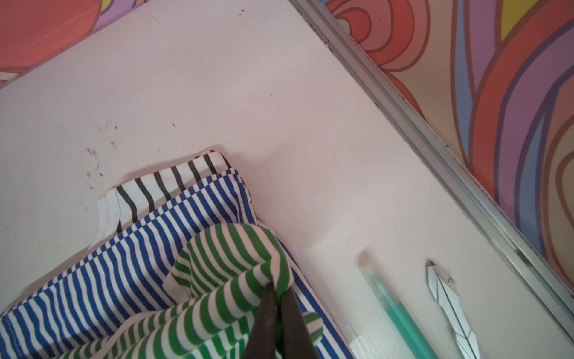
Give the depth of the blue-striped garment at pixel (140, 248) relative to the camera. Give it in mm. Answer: Somewhere near 189 mm.
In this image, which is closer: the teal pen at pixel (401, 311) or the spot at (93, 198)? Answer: The teal pen at pixel (401, 311) is nearer.
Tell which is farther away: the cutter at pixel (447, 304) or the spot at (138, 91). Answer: The more distant is the spot at (138, 91).
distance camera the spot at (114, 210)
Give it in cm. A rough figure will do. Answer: Approximately 20 cm.
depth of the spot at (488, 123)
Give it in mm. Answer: Approximately 200 mm.
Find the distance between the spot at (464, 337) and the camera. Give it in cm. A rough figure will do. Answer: Looks like 17 cm.
